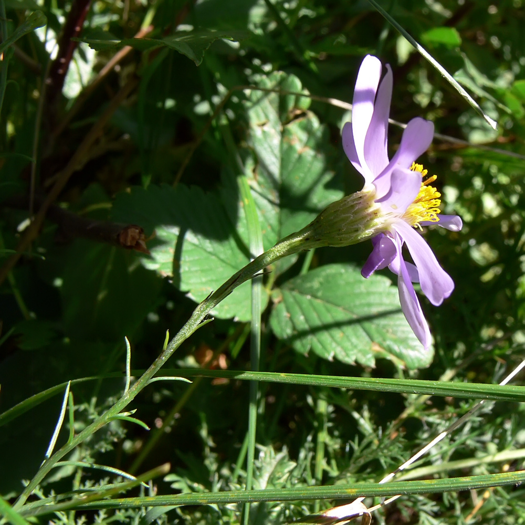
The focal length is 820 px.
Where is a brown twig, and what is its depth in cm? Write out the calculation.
Location: (87, 227)
Edges: (4, 201), (147, 248)
Apparent size = √((147 - 4)² + (248 - 201)²) = 151 px
Actual size ≈ 2.3 cm
Distance = focal length × actual size / apparent size = 820 × 2.3 / 151 = 12.5 cm
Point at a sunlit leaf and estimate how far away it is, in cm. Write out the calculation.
Location: (346, 317)
Edges: (273, 295), (432, 352)
Apparent size = √((432 - 273)² + (352 - 295)²) = 169 px
Actual size ≈ 2.8 cm
Distance = focal length × actual size / apparent size = 820 × 2.8 / 169 = 13.6 cm
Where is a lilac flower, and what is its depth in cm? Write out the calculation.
Location: (397, 193)
Edges: (365, 57), (428, 345)
Apparent size = √((428 - 365)² + (345 - 57)²) = 295 px
Actual size ≈ 3.9 cm
Distance = focal length × actual size / apparent size = 820 × 3.9 / 295 = 10.8 cm
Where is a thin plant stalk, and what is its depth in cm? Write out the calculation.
Location: (175, 342)
Edges: (15, 504), (307, 229)
Apparent size = √((307 - 15)² + (504 - 229)²) = 401 px
Actual size ≈ 4.8 cm
Distance = focal length × actual size / apparent size = 820 × 4.8 / 401 = 9.8 cm
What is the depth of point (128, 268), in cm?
14.5
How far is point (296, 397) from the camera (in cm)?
14.9
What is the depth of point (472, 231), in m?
0.172
